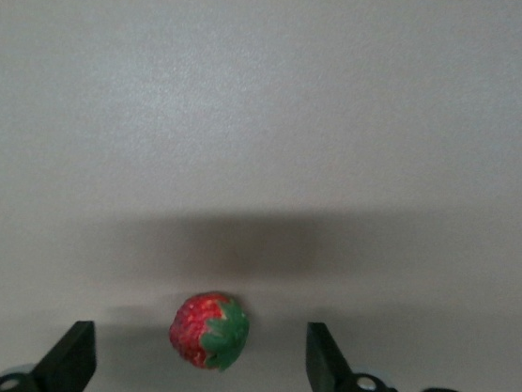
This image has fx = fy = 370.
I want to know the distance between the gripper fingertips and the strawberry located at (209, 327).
0.6 in

